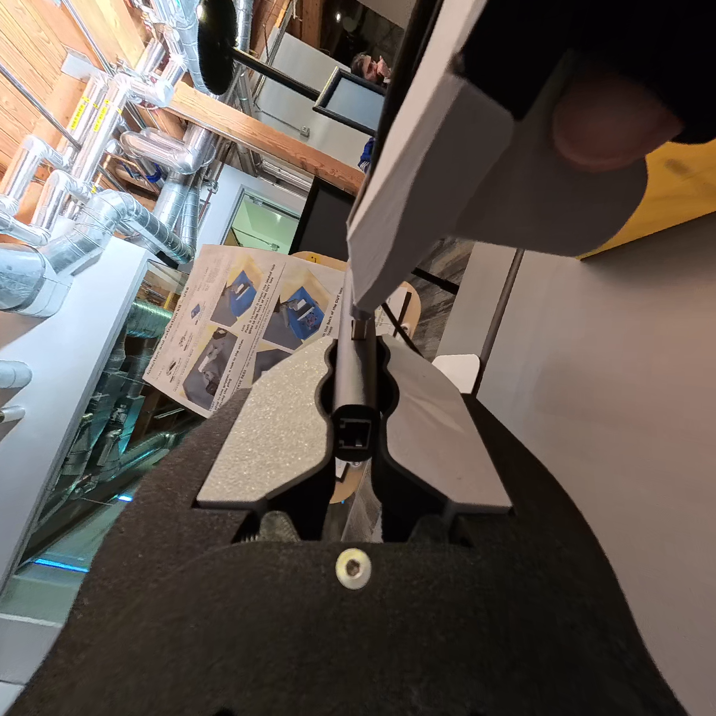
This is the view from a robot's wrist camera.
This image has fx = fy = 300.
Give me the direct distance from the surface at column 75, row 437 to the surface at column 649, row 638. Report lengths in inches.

158.4

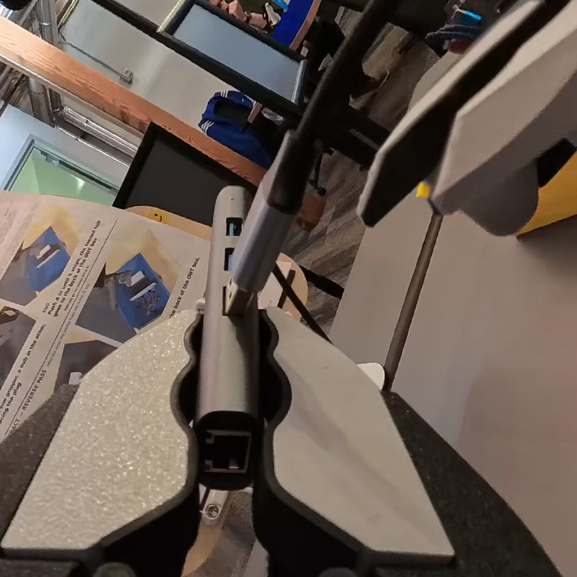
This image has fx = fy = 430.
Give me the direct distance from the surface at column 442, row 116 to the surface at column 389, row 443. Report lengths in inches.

4.4

